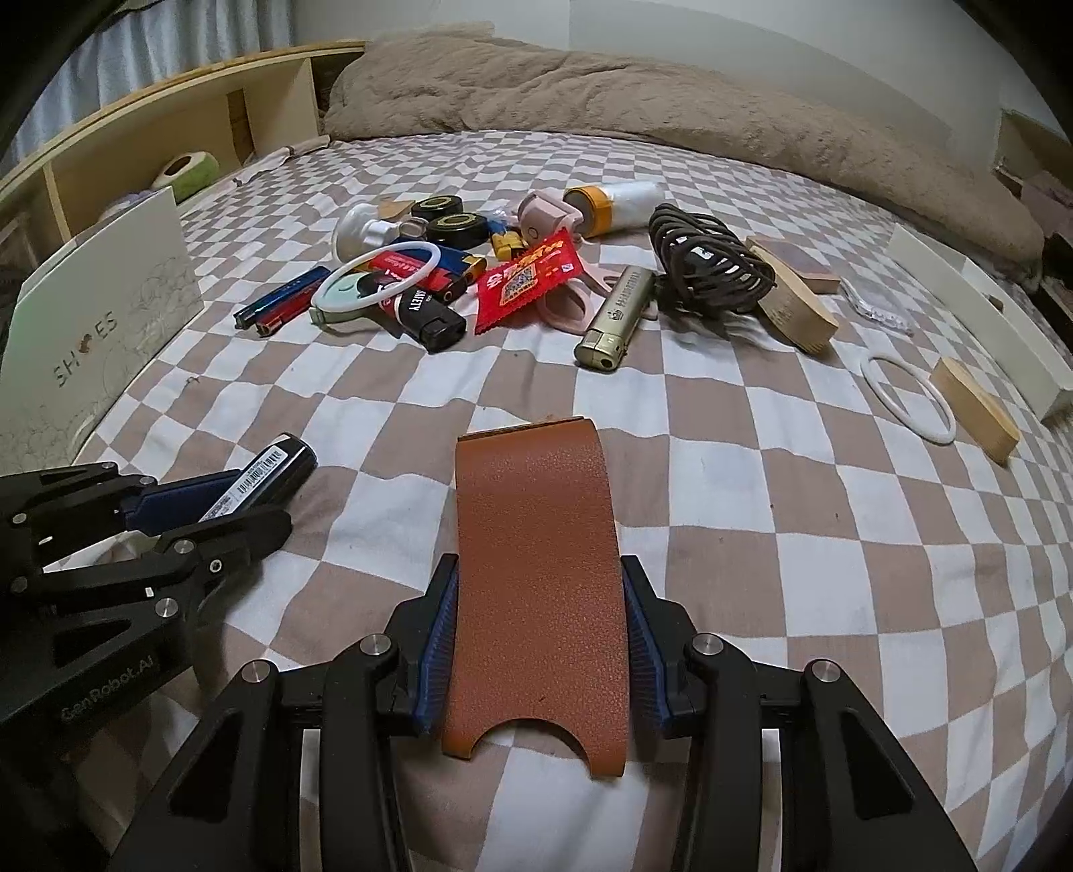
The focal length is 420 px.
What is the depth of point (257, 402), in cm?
17.2
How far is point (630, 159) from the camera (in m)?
0.47
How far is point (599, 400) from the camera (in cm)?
16.6
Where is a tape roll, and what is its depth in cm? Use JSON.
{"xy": [463, 228], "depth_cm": 26.8}
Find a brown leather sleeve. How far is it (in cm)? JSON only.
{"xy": [542, 613], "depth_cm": 9.8}
